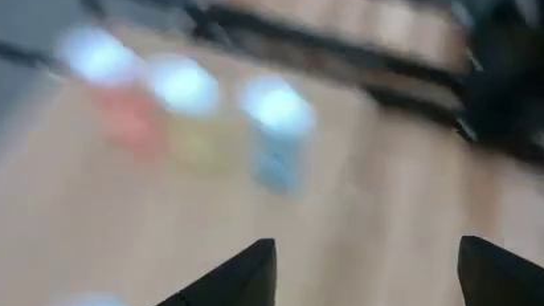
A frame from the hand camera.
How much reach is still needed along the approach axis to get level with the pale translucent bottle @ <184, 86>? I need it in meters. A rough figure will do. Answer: 0.10
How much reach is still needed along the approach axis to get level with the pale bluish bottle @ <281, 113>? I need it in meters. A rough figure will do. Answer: 0.10
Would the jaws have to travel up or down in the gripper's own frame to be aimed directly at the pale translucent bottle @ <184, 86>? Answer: up
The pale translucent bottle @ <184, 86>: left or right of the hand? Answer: left
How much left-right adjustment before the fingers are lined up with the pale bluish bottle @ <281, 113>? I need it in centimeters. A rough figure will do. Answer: left by 3
